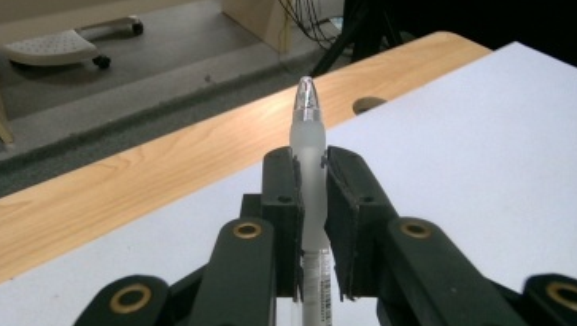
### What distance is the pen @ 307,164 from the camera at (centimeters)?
Around 9.6 cm.

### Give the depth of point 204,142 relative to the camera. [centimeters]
Looks like 33.4 cm.

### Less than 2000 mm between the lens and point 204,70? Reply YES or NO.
YES

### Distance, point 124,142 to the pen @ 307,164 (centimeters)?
Somewhere around 125.7 cm.

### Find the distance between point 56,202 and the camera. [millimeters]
274 mm from the camera.

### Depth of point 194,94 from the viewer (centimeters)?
Roughly 141.9 cm from the viewpoint.

